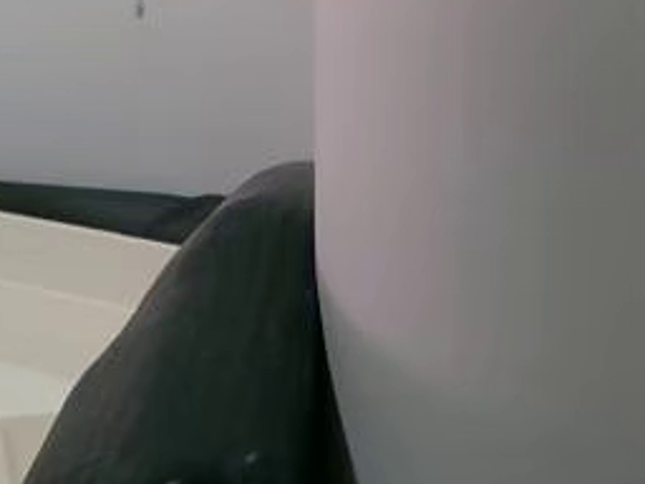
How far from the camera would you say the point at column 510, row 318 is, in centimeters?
About 6.1 cm.

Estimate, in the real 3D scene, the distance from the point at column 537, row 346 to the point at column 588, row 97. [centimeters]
About 1.5 cm.

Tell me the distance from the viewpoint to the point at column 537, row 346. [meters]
About 0.061 m.

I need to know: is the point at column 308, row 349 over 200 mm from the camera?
Nope.

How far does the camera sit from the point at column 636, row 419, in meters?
About 0.062 m.

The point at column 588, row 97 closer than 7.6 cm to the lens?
Yep.

